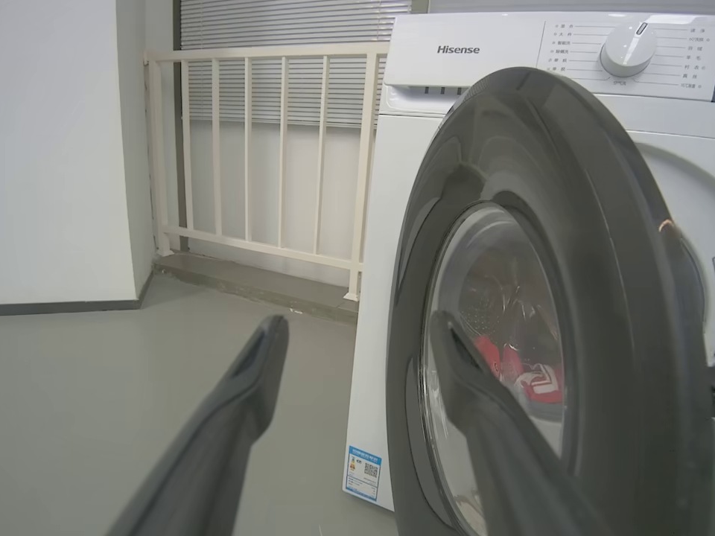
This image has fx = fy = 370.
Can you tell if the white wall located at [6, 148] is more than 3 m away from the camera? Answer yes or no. no
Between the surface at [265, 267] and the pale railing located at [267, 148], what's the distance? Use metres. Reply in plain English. A straight line from the surface at [265, 267] to the pale railing located at [267, 148] would be 0.6 m long.
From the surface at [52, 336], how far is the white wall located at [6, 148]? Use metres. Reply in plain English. distance from the surface at [52, 336] to the white wall located at [6, 148] is roughly 0.7 m
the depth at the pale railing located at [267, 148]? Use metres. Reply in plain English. Seen from the camera, the pale railing located at [267, 148] lies at a depth of 1.6 m.
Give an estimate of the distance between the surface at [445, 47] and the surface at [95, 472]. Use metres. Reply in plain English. The surface at [95, 472] lies at a distance from the surface at [445, 47] of about 1.0 m.
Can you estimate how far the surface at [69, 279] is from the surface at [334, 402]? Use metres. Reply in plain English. The straight-line distance between the surface at [334, 402] and the surface at [69, 279] is 1.2 m.
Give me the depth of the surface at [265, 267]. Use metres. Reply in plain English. The z-distance from the camera to the surface at [265, 267] is 1.9 m.
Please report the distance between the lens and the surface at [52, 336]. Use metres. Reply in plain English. The surface at [52, 336] appears at a camera distance of 1.3 m.
